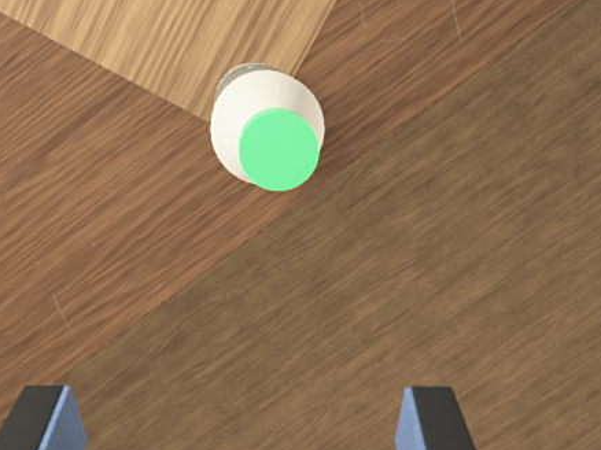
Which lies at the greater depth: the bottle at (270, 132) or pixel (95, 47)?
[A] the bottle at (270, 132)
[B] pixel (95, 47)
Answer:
B
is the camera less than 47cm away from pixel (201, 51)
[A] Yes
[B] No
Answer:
A
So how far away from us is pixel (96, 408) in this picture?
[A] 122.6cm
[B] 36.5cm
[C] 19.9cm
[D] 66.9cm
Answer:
A
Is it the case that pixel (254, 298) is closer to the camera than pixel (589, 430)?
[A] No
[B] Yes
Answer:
B
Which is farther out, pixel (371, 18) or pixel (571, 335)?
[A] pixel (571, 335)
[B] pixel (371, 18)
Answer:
A
